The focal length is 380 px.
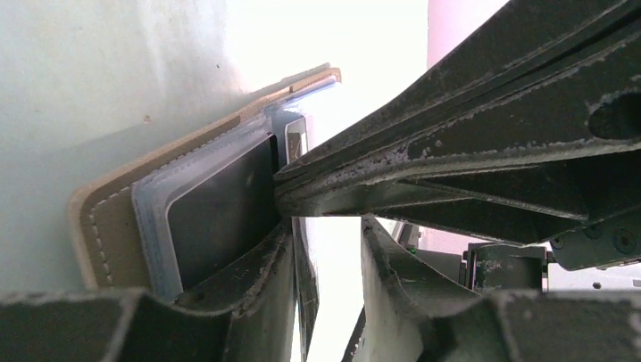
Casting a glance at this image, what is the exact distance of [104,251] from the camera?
7.9 centimetres

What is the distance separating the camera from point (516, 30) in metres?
0.073

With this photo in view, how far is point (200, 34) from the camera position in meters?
0.108

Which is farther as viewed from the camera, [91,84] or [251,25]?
[251,25]

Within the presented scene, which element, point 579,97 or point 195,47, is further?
point 195,47

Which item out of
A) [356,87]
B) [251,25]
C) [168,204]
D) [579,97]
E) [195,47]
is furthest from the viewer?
[356,87]

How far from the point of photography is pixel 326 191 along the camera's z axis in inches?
3.79

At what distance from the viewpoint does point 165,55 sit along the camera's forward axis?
0.318 feet

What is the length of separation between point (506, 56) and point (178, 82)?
0.260ft

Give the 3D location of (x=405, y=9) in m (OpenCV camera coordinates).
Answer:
(0.086, -0.173, 0.380)

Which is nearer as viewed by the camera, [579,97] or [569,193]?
[579,97]

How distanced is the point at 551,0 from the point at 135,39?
0.288ft

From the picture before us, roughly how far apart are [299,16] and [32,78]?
0.382ft

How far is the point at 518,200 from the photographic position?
9.5 centimetres

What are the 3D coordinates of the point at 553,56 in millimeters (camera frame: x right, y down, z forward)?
(43, -23, 68)

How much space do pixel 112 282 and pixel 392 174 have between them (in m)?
0.064

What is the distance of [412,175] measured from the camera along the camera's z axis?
0.085 metres

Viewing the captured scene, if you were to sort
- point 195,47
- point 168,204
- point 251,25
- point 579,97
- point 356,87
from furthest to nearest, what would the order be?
point 356,87, point 251,25, point 195,47, point 168,204, point 579,97

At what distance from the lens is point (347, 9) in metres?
0.219

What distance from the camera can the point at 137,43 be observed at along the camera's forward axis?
89 millimetres

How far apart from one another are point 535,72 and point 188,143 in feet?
0.261

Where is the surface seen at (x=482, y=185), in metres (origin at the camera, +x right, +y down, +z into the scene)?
(0.041, 0.001, 0.095)
